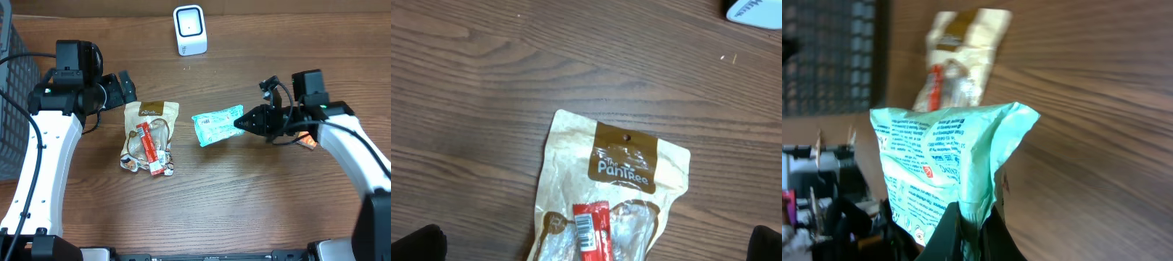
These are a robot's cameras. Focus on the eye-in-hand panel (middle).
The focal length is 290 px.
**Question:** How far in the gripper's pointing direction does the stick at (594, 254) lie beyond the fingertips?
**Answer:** Approx. 11.6 centimeters

